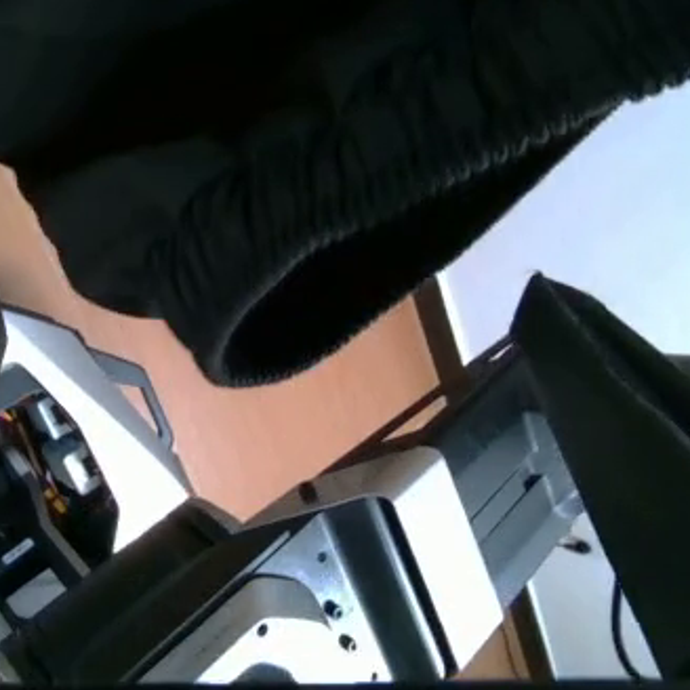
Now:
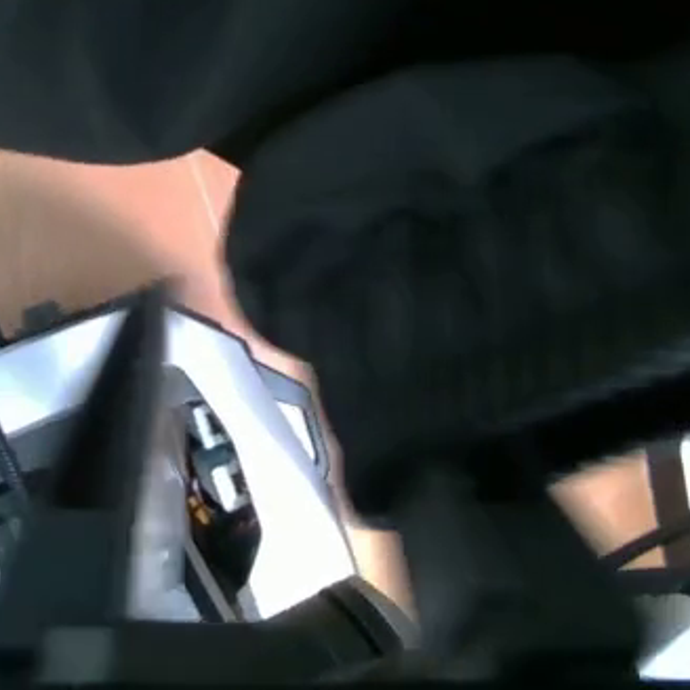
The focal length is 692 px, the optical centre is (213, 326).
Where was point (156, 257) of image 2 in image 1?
out of view
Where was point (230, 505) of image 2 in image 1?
[84, 489]
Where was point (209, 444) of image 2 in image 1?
[56, 435]
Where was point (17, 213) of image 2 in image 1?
out of view
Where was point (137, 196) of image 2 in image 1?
out of view
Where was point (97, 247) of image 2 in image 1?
out of view
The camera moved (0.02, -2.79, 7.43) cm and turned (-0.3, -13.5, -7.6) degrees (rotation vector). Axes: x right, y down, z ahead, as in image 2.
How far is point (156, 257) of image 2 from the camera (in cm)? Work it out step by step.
In image 1: out of view, so can't triangulate
Estimated depth ≈ 113.5 cm
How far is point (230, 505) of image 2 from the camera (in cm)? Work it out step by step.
In image 1: (84, 489)
Lens distortion: small
Without the rotation = (84, 489) rotated by (0.3, 13.5, 7.6) degrees = (228, 475)
Shift in y = 475 - 505 = -30 px
Pixels from centre = 475 - 326 = 149 px
Depth = (focal length × move down - pixels from centre × move ahead) / shift = (692 × (-2.79) - 149 × 7.43) / (-30) = (-1930.68 - 1107.07) / (-30) = -3037.75 / (-30) = 101.3 cm
